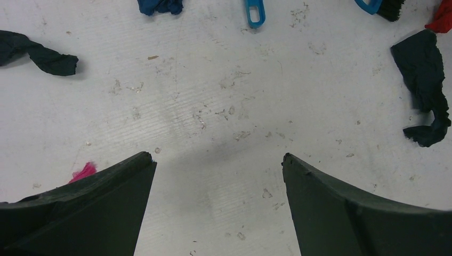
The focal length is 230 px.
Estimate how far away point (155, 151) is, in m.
0.271
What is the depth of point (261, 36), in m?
0.289
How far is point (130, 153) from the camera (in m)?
0.268
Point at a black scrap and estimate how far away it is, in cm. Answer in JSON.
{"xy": [416, 54], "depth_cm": 29.8}
